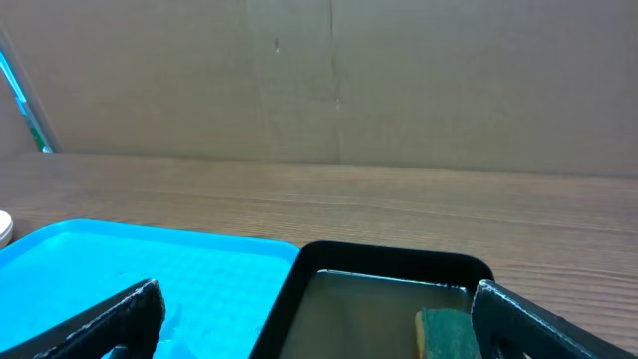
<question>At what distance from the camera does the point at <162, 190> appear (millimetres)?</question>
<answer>595 millimetres.</answer>
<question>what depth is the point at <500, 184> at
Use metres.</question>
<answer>0.523 metres.</answer>
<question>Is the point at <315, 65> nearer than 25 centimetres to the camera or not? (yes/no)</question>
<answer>No.</answer>
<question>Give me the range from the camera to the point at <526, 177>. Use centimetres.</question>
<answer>54.1 centimetres.</answer>
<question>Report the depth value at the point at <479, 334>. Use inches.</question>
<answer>3.6 inches.</answer>
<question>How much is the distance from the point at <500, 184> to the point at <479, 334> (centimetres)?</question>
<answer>50.2 centimetres.</answer>
